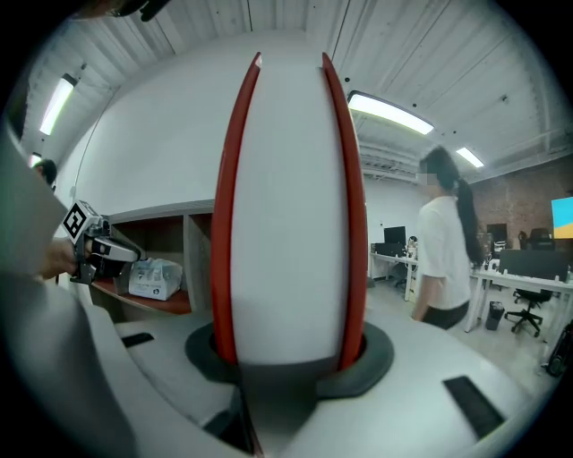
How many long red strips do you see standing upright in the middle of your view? Two red strips
Guess how far the spot at (286,223) is from the lens. 0.05 meters
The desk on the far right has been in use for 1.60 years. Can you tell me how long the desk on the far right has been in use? It has been in use for 1.60 years.
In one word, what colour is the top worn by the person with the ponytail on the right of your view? White
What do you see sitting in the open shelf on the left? A white bag-like package
